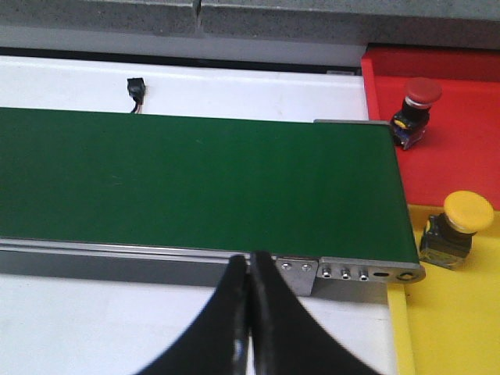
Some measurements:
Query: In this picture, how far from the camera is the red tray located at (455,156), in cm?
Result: 44.6 centimeters
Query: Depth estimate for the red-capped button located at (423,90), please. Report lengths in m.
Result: 0.402 meters
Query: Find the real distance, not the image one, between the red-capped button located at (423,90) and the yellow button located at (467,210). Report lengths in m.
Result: 0.148 meters
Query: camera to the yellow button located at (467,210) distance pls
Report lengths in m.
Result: 0.312 meters
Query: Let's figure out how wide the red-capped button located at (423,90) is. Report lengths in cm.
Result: 3.6 centimeters
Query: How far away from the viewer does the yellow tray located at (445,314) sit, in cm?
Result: 33.5 centimeters
